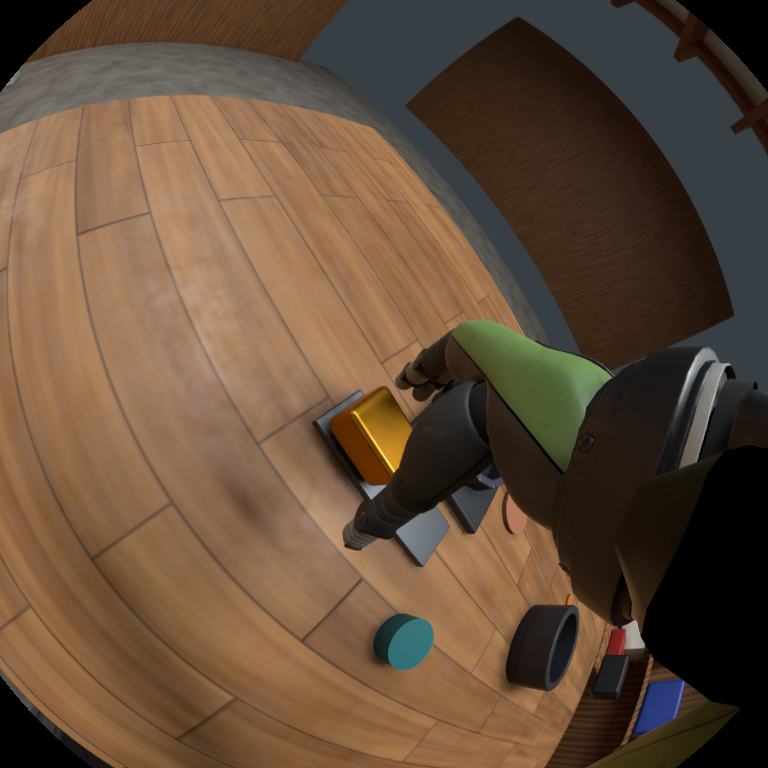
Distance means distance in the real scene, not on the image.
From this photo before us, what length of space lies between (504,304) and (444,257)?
8.69 inches

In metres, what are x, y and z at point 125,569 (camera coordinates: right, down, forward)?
(-0.169, 0.121, 0.108)

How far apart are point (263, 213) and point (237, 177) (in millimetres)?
75

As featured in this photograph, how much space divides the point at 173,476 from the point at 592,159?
7536 millimetres

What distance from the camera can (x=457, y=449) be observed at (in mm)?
88

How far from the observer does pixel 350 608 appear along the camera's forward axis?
0.197 metres

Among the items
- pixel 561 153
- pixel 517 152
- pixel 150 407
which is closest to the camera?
pixel 150 407

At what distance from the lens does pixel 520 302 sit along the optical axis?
11.846 ft

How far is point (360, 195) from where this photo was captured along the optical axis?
412 mm

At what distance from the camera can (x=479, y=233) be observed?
3.609m

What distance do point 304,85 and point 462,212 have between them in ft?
9.862

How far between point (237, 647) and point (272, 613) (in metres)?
0.042

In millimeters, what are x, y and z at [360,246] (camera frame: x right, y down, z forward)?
(-32, -186, 362)

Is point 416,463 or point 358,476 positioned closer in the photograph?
point 416,463

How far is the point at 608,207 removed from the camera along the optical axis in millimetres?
4045

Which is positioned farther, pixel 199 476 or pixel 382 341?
pixel 382 341

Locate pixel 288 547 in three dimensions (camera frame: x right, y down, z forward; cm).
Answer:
(-7.3, 12.4, 18.9)

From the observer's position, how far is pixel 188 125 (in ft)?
0.754

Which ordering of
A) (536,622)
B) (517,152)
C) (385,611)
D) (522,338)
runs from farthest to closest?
(517,152)
(536,622)
(385,611)
(522,338)

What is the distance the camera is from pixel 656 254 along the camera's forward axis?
12.421 feet

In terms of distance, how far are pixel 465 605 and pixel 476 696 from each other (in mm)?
183

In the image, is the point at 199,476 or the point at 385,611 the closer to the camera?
the point at 199,476

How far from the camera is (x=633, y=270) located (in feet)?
14.128
